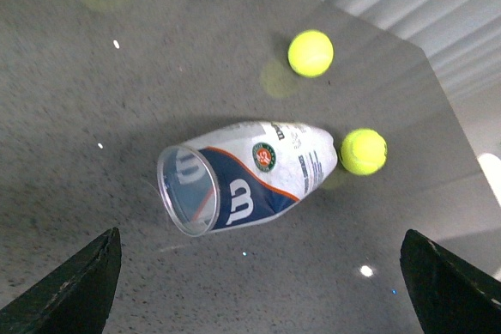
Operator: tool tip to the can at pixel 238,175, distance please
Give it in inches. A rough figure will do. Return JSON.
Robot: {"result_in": 7}
